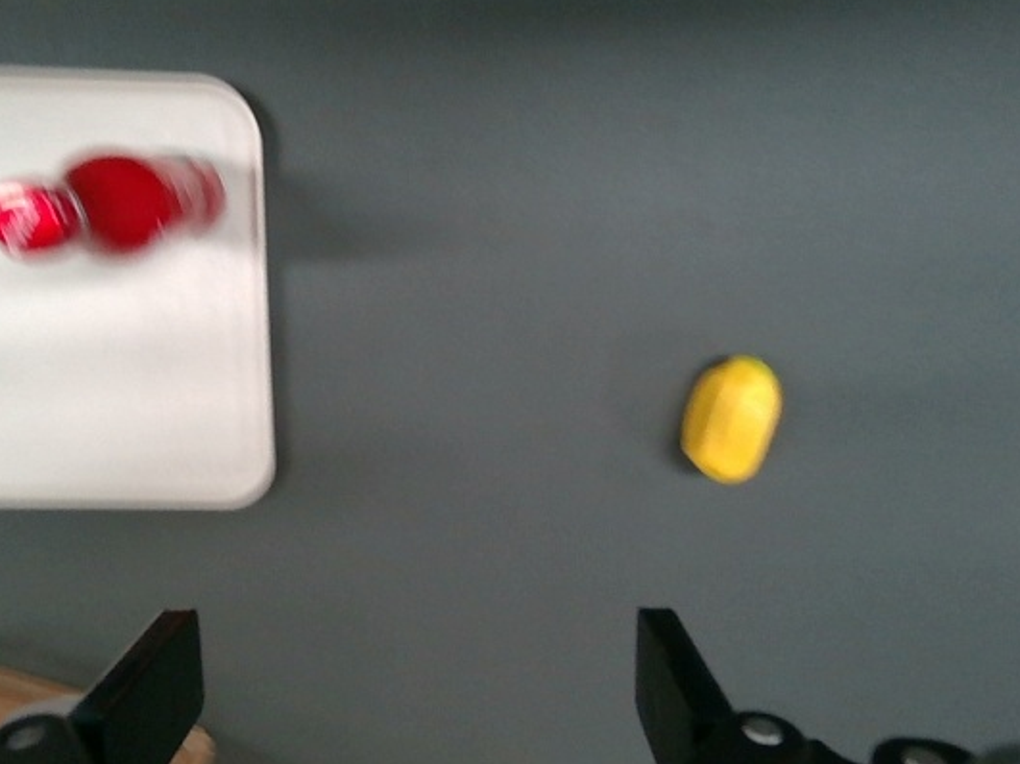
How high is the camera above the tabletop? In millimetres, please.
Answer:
467 mm.
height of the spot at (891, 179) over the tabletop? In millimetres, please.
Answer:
0 mm.
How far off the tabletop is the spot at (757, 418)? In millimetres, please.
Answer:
44 mm.
